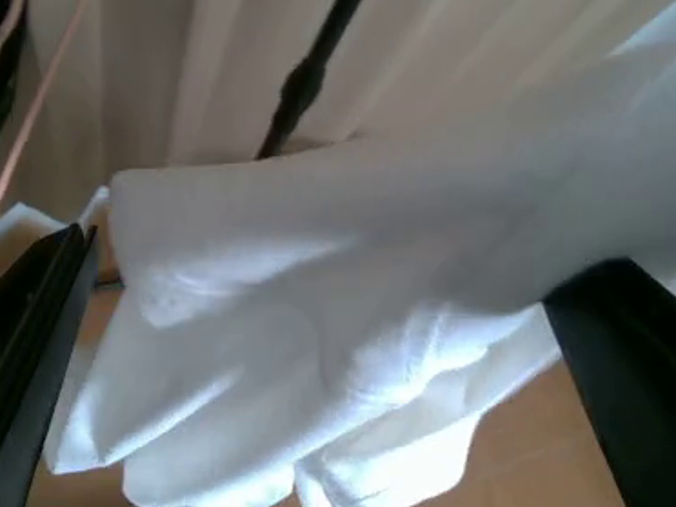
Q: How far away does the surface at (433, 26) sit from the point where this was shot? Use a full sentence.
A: The surface at (433, 26) sits 104 cm from the camera.
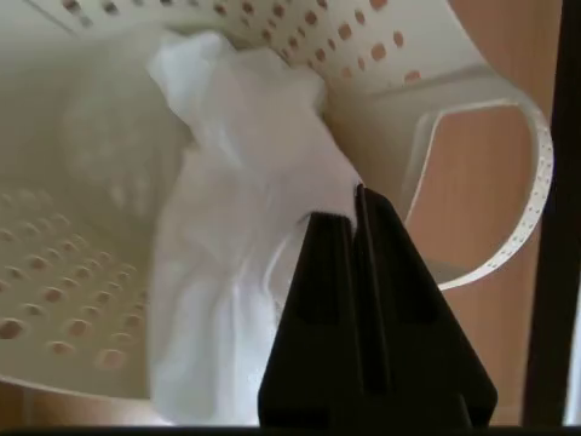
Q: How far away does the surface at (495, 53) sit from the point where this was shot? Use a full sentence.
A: The surface at (495, 53) sits 53 cm from the camera.
